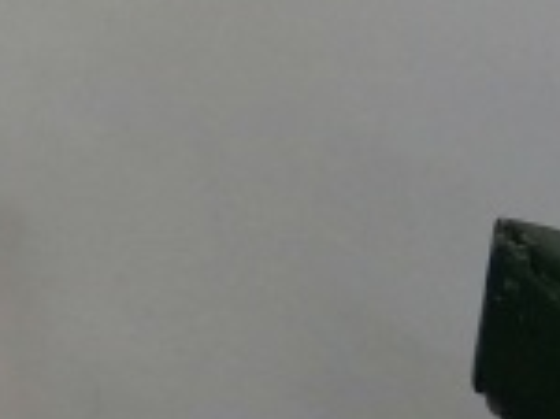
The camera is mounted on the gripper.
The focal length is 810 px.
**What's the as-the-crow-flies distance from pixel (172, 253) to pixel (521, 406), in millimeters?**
119 mm

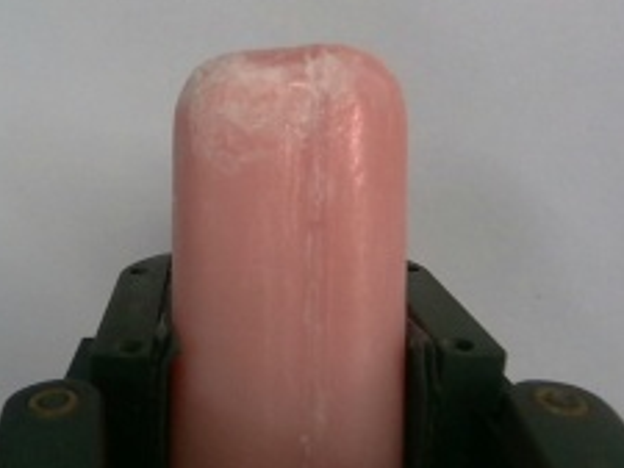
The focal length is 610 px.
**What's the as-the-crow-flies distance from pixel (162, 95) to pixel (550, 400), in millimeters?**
133 mm

